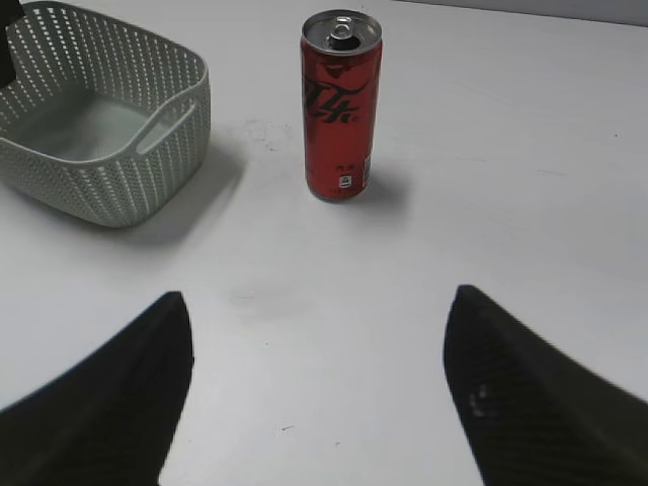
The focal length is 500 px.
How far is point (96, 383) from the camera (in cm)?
7.9
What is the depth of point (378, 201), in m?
0.417
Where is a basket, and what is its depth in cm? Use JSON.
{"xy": [112, 172], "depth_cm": 34.7}
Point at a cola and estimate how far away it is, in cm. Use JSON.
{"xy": [341, 106], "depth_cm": 34.2}
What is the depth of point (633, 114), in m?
0.487
